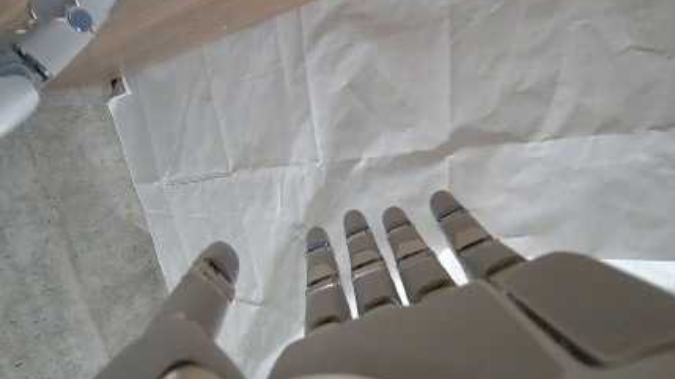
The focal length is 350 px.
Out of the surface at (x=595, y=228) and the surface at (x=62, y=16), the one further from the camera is the surface at (x=595, y=228).
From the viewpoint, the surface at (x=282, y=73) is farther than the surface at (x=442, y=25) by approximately 14.8 cm.
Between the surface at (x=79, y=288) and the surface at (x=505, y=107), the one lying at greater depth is the surface at (x=79, y=288).
